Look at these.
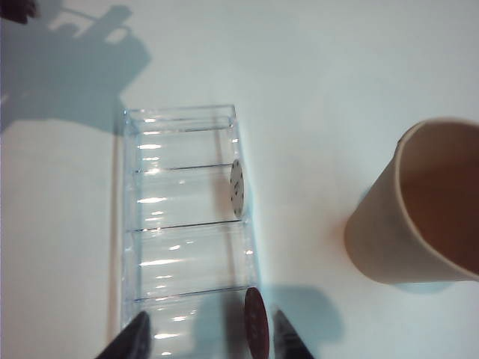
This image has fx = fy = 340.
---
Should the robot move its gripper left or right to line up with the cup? Right
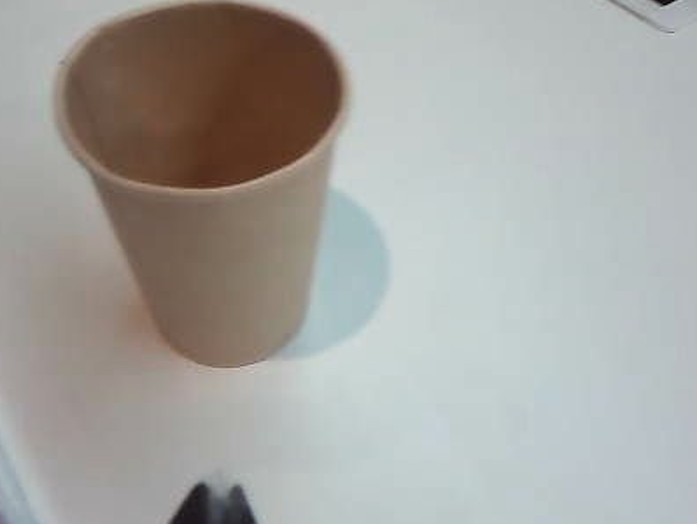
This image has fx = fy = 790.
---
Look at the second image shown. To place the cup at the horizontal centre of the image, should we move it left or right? Right
